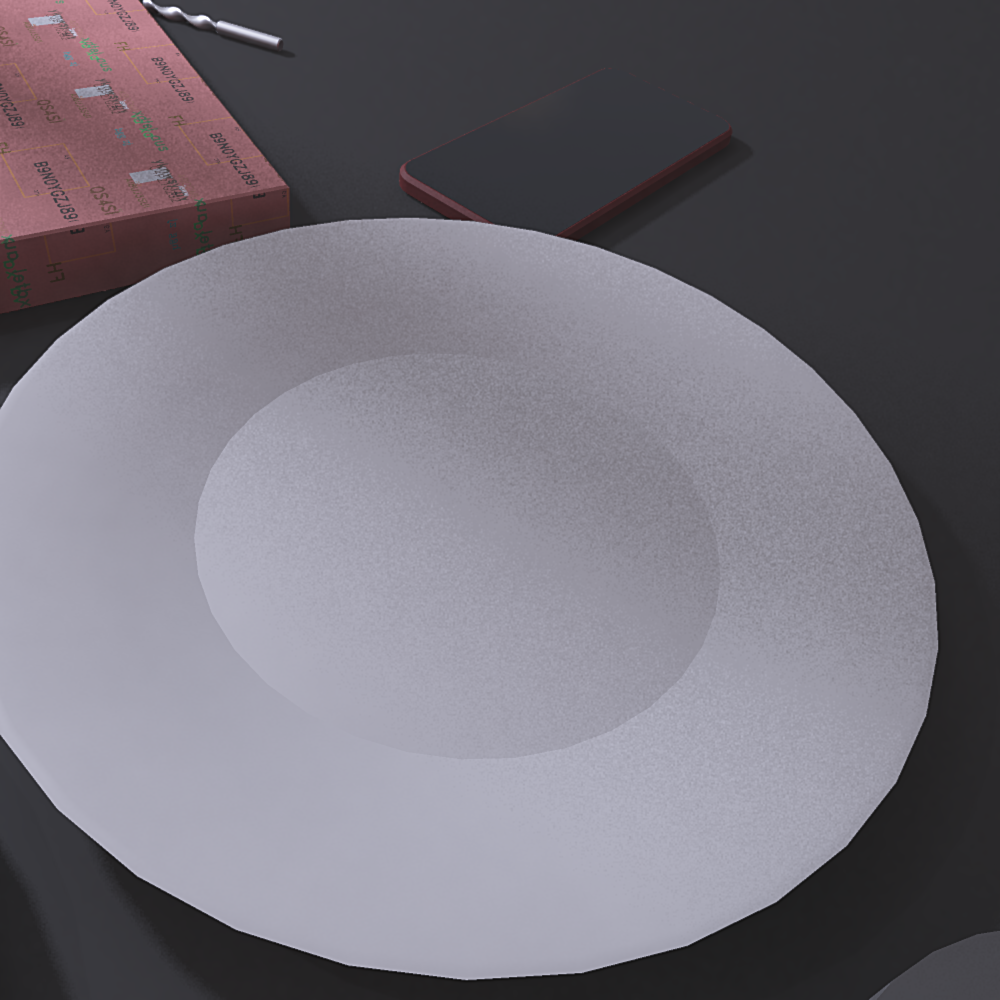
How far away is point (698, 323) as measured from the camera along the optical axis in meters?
0.34

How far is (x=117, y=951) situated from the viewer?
0.20 meters

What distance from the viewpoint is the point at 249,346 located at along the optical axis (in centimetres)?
31.5

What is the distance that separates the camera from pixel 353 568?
271 mm

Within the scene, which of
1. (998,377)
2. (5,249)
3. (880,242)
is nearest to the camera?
(5,249)

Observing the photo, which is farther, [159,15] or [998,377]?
[159,15]

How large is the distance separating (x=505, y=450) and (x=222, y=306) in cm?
9.9

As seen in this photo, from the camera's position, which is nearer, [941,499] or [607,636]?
[607,636]

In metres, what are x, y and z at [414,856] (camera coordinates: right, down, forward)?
(-0.018, 0.073, 0.212)

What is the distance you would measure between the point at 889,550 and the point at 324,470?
158 mm

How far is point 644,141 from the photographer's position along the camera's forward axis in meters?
0.44

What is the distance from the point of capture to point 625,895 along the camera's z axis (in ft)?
0.68

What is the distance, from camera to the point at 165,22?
1.546 ft

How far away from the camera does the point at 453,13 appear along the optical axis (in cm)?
51.8

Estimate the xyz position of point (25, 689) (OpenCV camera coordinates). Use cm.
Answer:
(-10.1, 4.0, 22.0)

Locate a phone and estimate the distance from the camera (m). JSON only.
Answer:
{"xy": [568, 157], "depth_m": 0.421}

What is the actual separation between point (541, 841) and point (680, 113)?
351 mm

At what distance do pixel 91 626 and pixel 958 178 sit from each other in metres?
0.42
